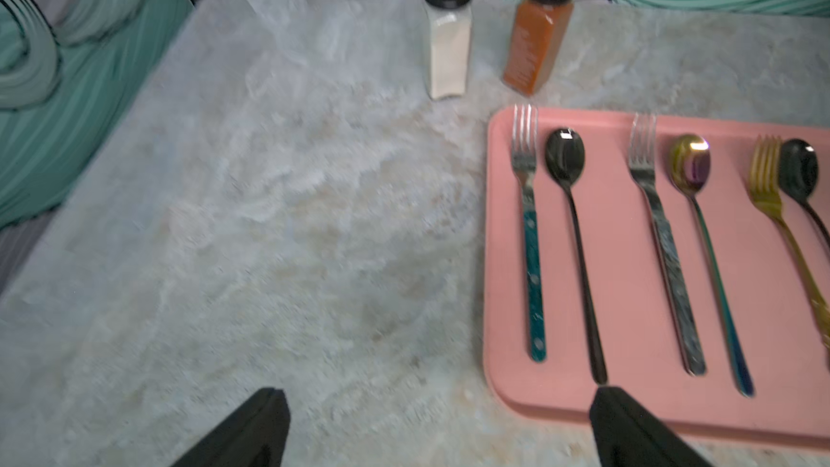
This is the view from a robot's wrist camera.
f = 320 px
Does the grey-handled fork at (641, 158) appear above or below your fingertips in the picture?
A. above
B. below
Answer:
A
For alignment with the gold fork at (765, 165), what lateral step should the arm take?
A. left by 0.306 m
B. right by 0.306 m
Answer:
B
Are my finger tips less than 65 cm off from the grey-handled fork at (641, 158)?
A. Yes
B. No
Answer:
A
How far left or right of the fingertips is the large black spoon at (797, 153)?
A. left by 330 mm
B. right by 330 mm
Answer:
B
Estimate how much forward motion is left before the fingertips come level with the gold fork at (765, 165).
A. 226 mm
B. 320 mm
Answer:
A
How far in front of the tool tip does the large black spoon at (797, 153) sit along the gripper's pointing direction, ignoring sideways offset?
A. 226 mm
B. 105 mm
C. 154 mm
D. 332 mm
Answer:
A
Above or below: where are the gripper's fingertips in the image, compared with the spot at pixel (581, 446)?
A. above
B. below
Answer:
A
